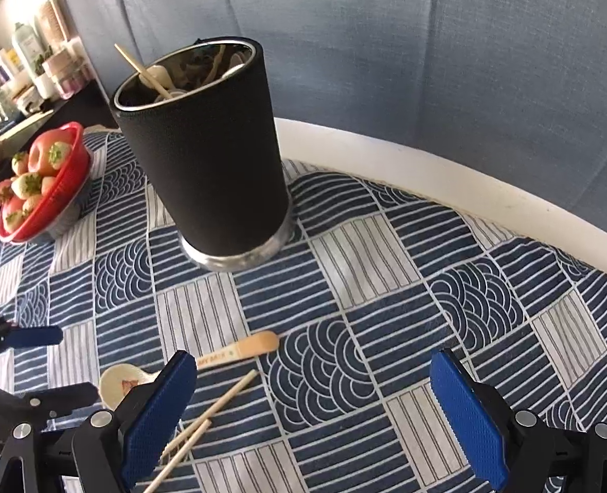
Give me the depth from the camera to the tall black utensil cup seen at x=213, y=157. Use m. ~0.182m
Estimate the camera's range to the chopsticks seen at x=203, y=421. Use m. ~0.197m
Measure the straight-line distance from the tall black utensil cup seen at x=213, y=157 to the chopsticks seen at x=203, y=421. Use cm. ~18.2cm
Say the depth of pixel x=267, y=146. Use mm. ~210mm
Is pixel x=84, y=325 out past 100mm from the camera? yes
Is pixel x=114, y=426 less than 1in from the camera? no
